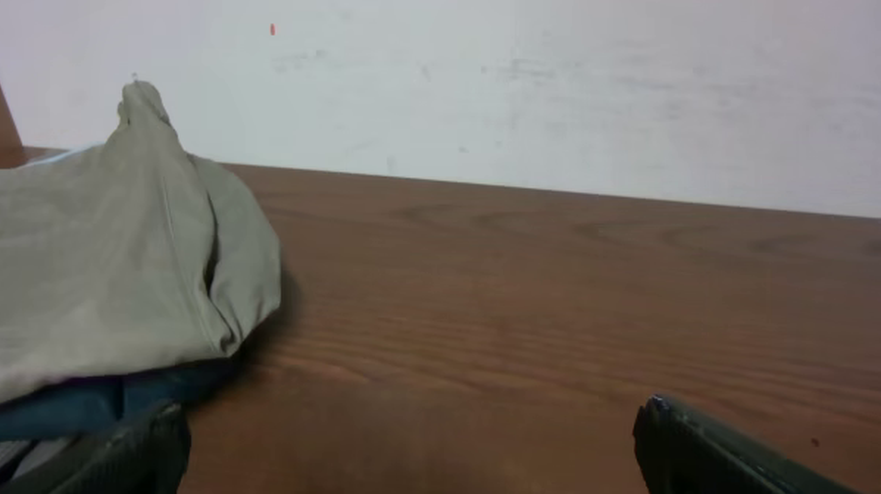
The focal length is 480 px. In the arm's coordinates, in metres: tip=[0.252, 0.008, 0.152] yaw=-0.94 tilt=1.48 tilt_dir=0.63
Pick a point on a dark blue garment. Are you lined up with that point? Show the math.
Dark blue garment: at (75, 407)
Going straight down, the gripper lands: below the picture
Error right in the picture ≈ -0.168 m
Error up in the picture ≈ 0.106 m
Picture right, in the arm's axes = (cos(yaw), sin(yaw)) = (cos(-0.94), sin(-0.94)) = (0.590, -0.808)
Picture up, in the arm's axes = (-sin(yaw), cos(yaw)) = (0.808, 0.590)
Move = error right * picture right + error up * picture up = -0.168 * (0.590, -0.808) + 0.106 * (0.808, 0.590) = (-0.013, 0.198) m
Target = tip + move = (0.252, 0.008) + (-0.013, 0.198) = (0.239, 0.206) m
Length of the move = sqrt((-0.013)^2 + 0.198^2) = 0.198 m
Lined up (within 0.02 m)? 0.198 >= 0.02, so no
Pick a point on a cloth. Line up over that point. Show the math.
Cloth: at (111, 244)
Going straight down, the gripper lands: below the picture
Error right in the picture ≈ -0.176 m
Error up in the picture ≈ 0.182 m
Picture right, in the arm's axes = (cos(yaw), sin(yaw)) = (cos(-0.94), sin(-0.94)) = (0.590, -0.808)
Picture up, in the arm's axes = (-sin(yaw), cos(yaw)) = (0.808, 0.590)
Move = error right * picture right + error up * picture up = -0.176 * (0.590, -0.808) + 0.182 * (0.808, 0.590) = (0.043, 0.250) m
Target = tip + move = (0.252, 0.008) + (0.043, 0.250) = (0.295, 0.258) m
Length of the move = sqrt(0.043^2 + 0.250^2) = 0.254 m
Lined up before the move (within 0.02 m)? 0.254 >= 0.02, so no
